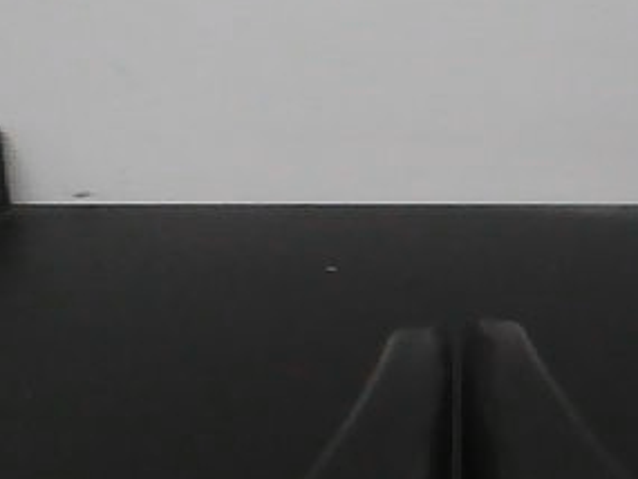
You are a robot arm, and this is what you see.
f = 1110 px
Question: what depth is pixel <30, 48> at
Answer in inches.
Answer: 35.0 in

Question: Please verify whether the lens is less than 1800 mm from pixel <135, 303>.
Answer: yes

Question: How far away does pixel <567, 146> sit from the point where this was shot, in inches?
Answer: 34.1 in

